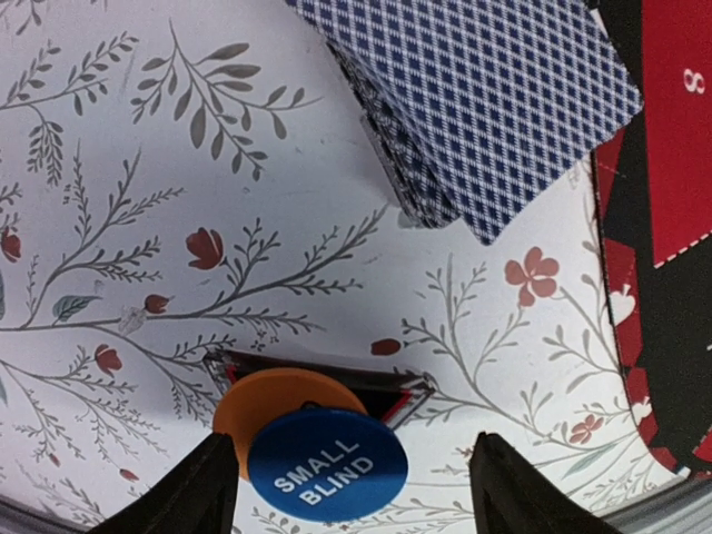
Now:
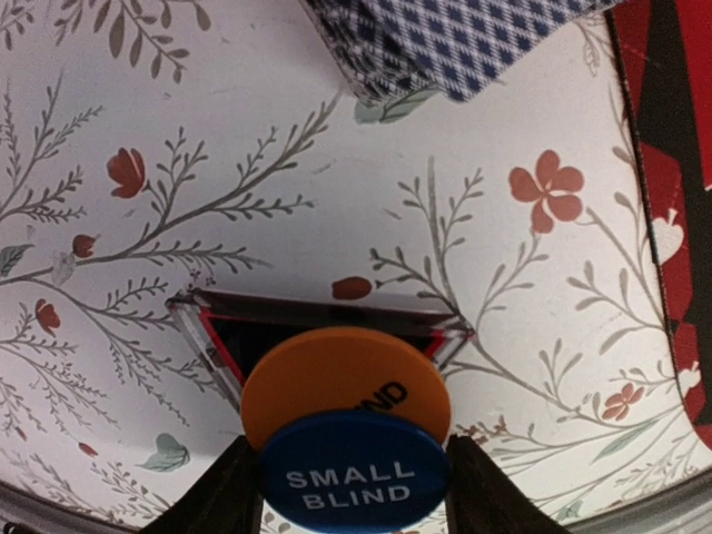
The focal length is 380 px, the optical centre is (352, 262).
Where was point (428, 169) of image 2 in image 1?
[448, 262]
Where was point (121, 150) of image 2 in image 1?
[201, 229]
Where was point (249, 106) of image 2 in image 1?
[317, 207]
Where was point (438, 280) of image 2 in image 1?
[449, 341]
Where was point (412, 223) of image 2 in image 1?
[433, 300]
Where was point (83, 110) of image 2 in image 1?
[164, 189]
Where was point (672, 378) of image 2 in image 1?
[627, 410]
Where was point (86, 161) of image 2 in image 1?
[164, 234]
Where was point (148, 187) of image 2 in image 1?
[225, 262]
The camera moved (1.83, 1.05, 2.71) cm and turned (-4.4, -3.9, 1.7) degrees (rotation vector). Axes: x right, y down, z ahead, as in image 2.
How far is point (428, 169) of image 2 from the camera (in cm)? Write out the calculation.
Match in image 1: (448, 262)
Lens distortion: small
Corrected for the turn = (448, 262) rotated by (4.4, 3.9, -1.7) degrees = (476, 229)
Disparity in y = 229 - 169 = 60 px
Pixels from centre = 229 - 262 = -33 px
Depth = (focal length * move down - pixels from centre * move ahead) / disparity = (380 * 1.05 - (-33) * 2.71) / 60 = (399 - (-89.43)) / 60 = 488.43 / 60 = 8.1 cm
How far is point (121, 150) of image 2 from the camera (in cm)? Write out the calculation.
Match in image 1: (201, 229)
Lens distortion: too large to triangulate
Depth ≈ 7.6 cm
